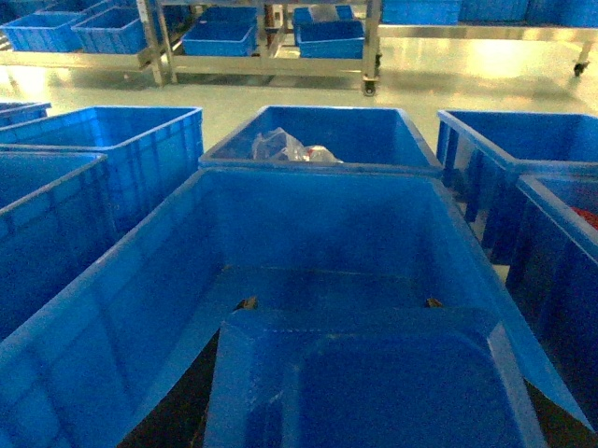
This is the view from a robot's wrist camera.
I need the actual distance from point (224, 278) to point (138, 183), not the on-screen one. Give it in cm. Digits only.
28.8

How long would a straight line from point (509, 206) to point (67, 258) be? Give it in cm. Digits only.
61.7

Which is more close to camera, point (138, 183) or point (224, 278)?
point (224, 278)

